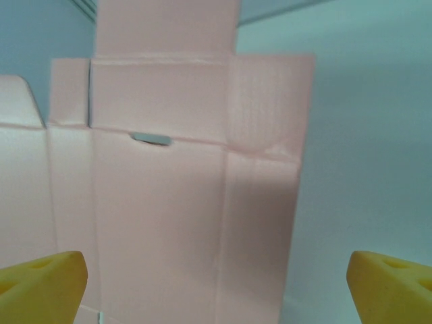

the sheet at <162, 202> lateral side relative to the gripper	left
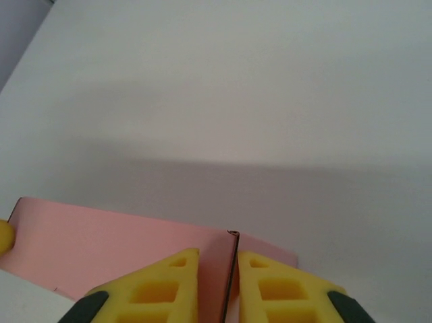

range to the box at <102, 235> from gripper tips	6.0cm
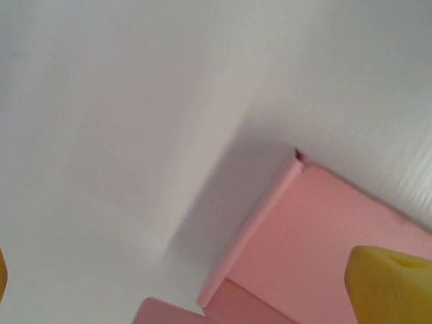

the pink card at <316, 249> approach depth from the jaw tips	9.3cm
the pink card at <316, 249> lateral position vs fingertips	right: 8.7cm
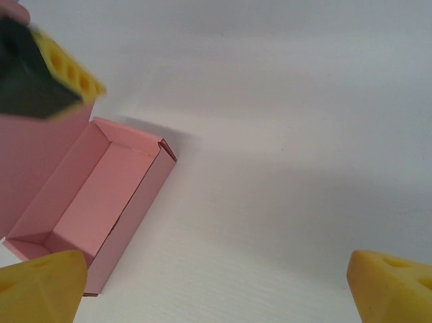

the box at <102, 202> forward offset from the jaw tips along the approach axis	17.4cm
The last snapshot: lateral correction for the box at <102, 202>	left: 13.0cm
